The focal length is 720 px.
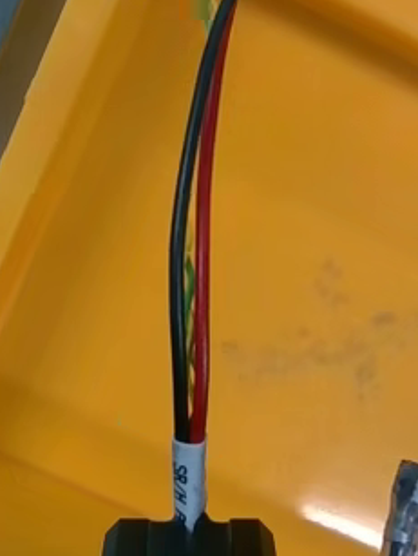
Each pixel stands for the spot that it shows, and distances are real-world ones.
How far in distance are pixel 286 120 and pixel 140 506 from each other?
21.4 cm

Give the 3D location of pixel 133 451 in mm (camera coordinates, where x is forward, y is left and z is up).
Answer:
(376, 39, -87)

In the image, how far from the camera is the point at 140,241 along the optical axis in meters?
0.335

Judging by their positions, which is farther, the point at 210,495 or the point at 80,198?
the point at 210,495

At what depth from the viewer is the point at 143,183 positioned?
12.78 inches

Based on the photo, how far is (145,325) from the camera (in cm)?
35.0

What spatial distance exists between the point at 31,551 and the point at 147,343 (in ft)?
0.352

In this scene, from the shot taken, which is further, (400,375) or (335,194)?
(400,375)

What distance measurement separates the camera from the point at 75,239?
1.101 ft

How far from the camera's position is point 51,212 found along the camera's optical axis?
12.99 inches

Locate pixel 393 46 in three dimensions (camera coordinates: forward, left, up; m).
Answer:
(0.273, -0.073, 0.091)

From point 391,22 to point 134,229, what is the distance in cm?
15.1

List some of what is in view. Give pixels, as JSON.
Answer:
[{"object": "red-and-black cable", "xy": [210, 124]}]

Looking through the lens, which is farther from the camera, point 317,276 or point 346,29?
point 317,276

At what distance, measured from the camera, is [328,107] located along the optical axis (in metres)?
0.311

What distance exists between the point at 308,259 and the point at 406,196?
5.3 centimetres

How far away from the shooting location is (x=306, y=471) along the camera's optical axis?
14.93 inches

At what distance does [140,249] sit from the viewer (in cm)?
33.6
